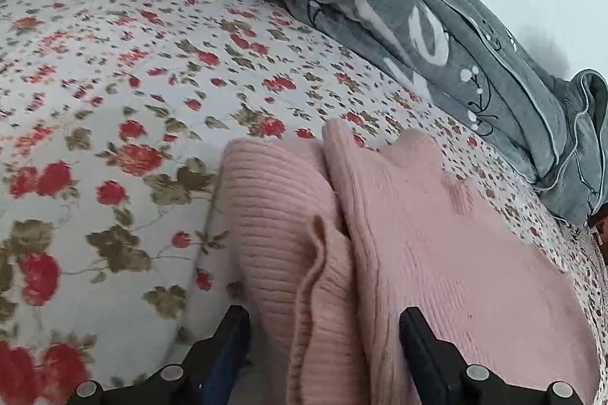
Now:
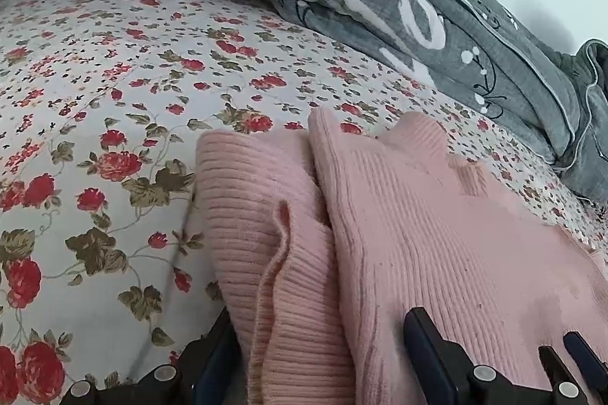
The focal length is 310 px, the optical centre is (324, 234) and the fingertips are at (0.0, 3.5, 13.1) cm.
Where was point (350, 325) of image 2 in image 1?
[366, 331]
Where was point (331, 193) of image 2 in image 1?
[349, 206]
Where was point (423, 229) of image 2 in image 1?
[424, 245]
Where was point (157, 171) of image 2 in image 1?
[178, 168]
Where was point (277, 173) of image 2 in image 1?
[306, 186]
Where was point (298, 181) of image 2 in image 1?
[323, 194]
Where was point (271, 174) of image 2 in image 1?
[301, 187]
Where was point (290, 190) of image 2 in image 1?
[319, 204]
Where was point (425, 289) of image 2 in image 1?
[425, 301]
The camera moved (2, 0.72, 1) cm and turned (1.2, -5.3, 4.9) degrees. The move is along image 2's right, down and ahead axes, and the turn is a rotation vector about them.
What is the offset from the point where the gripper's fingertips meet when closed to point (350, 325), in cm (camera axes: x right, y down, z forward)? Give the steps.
In image 1: (366, 331)
Lens distortion: small
With the camera's turn undone = (366, 331) rotated by (-1.2, 5.3, -4.9) degrees = (405, 335)
Parallax in x = 405 - 350 = 55 px
Pixels from centre = 405 - 324 = 81 px
Depth = (focal length * move right - pixels from centre * move ahead) / parallax = (310 * 2 - 81 * 1) / 55 = (620 - 81) / 55 = 539 / 55 = 9.8 cm
Right of the camera = (x - centre x) * depth / focal length = (350 - 324) * 9.8 / 310 = 0.8 cm
Down from the camera = (y - centre y) * depth / focal length = (325 - 234) * 9.8 / 310 = 2.9 cm
Offset = (right, down, depth) - fingertips = (0.8, 2.9, 9.8) - (0.0, 3.5, 13.1) = (0.8, -0.6, -3.3) cm
Between the fingers? maybe
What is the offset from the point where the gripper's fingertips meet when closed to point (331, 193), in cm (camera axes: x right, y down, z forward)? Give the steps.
In image 1: (349, 206)
Lens distortion: small
With the camera's turn undone = (349, 206) rotated by (-1.2, 5.3, -4.9) degrees = (376, 209)
Parallax in x = 376 - 331 = 45 px
Pixels from centre = 376 - 324 = 52 px
Depth = (focal length * move right - pixels from centre * move ahead) / parallax = (310 * 2 - 52 * 1) / 45 = (620 - 52) / 45 = 568 / 45 = 12.6 cm
Right of the camera = (x - centre x) * depth / focal length = (331 - 324) * 12.6 / 310 = 0.3 cm
Down from the camera = (y - centre y) * depth / focal length = (193 - 234) * 12.6 / 310 = -1.7 cm
Offset = (right, down, depth) - fingertips = (0.3, -1.7, 12.6) - (0.0, 3.5, 13.1) = (0.3, -5.2, -0.5) cm
Between the fingers? no
